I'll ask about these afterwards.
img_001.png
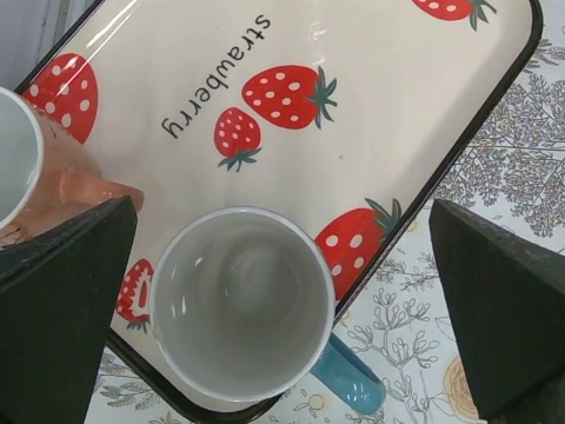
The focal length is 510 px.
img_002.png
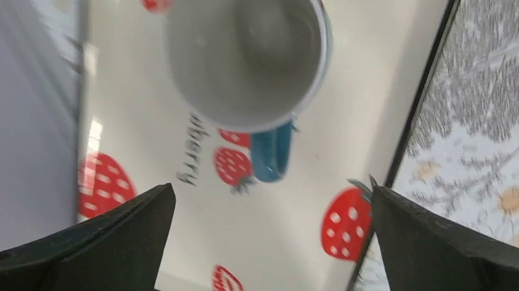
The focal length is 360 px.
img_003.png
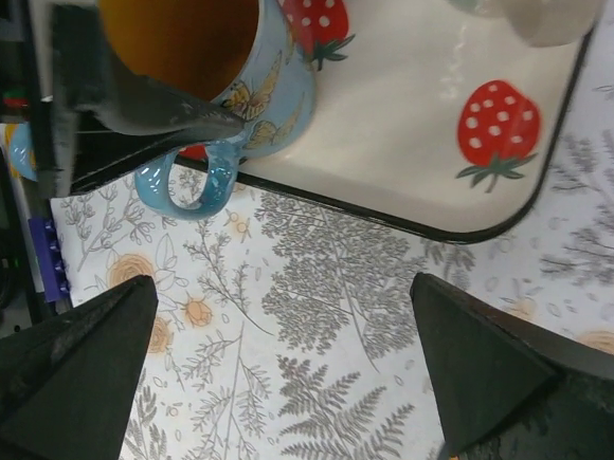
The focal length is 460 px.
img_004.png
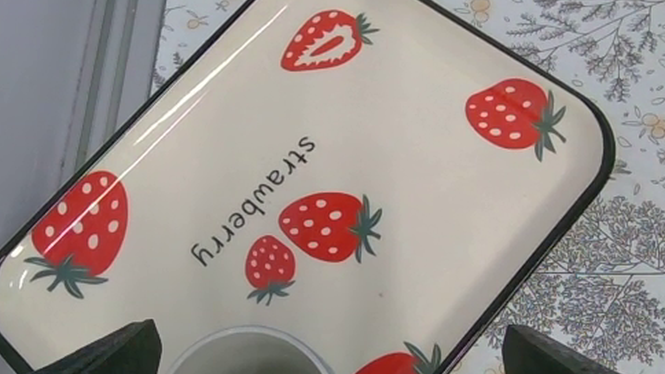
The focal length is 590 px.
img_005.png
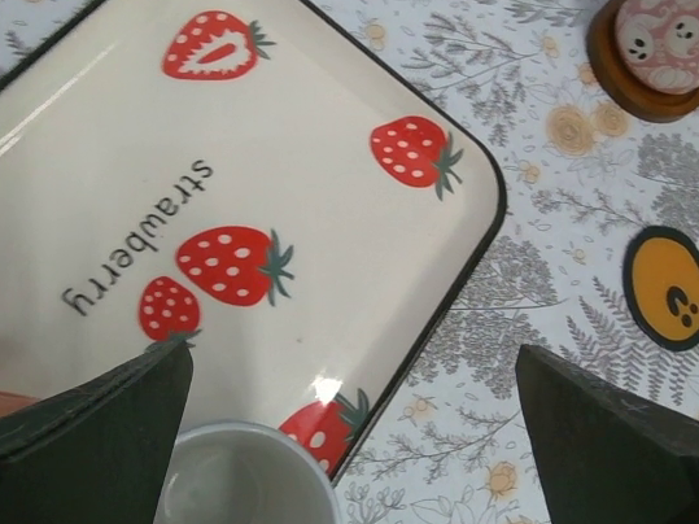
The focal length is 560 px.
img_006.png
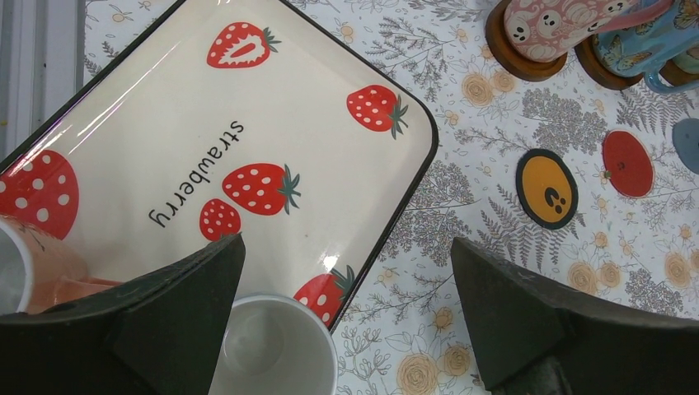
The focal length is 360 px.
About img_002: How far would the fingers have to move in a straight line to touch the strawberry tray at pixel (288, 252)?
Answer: 18.0 centimetres
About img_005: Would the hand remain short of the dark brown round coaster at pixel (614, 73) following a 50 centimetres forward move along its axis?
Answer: no
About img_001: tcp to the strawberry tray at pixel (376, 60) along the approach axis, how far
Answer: 19.0 centimetres
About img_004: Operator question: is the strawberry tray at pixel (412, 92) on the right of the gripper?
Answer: yes
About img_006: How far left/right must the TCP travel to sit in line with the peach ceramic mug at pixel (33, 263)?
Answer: left: 15.0 centimetres
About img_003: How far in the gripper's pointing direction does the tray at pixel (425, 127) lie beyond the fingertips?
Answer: 14.3 centimetres
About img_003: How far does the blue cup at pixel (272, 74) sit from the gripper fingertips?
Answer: 10.6 centimetres
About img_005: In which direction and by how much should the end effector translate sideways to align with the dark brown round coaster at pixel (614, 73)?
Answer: right: 19.3 centimetres
